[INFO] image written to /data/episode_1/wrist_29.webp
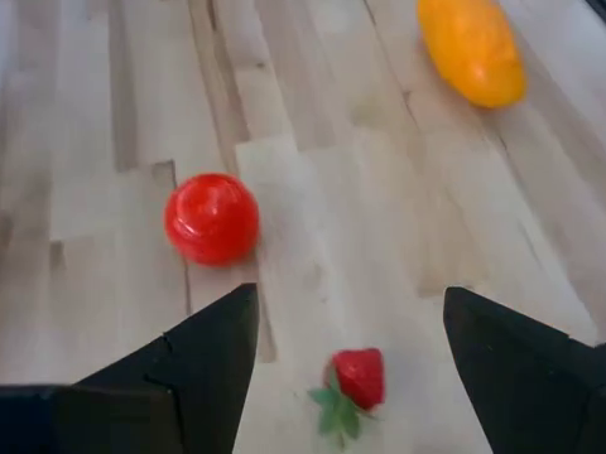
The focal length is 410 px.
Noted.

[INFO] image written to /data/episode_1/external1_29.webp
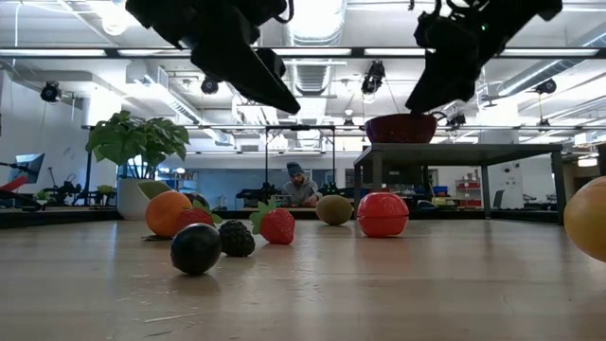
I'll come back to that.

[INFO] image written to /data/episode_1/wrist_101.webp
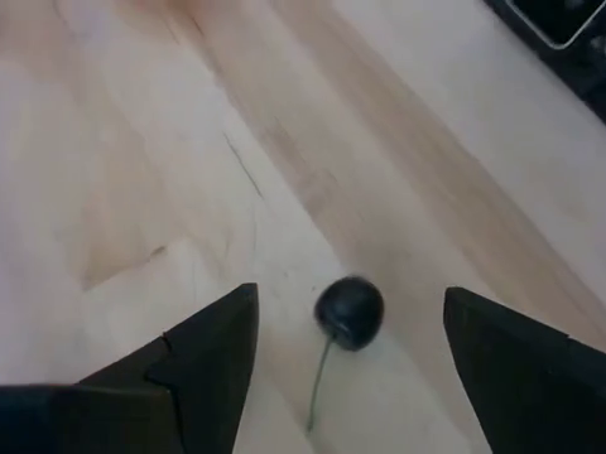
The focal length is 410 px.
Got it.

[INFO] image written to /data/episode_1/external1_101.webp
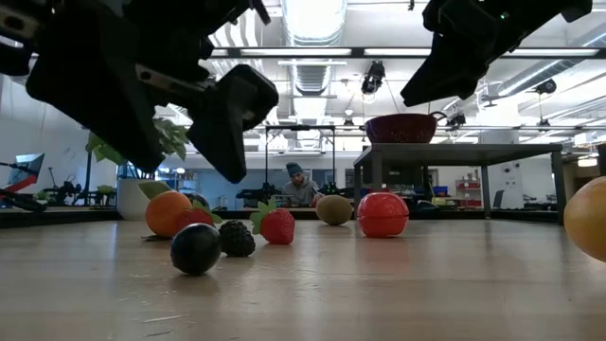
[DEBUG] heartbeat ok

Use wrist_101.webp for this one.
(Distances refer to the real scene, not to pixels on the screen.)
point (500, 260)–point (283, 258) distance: 8.8 cm
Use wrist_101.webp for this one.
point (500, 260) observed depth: 16.3 cm
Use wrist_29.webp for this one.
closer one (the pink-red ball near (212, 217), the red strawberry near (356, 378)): the red strawberry
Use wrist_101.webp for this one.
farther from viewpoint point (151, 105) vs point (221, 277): point (151, 105)
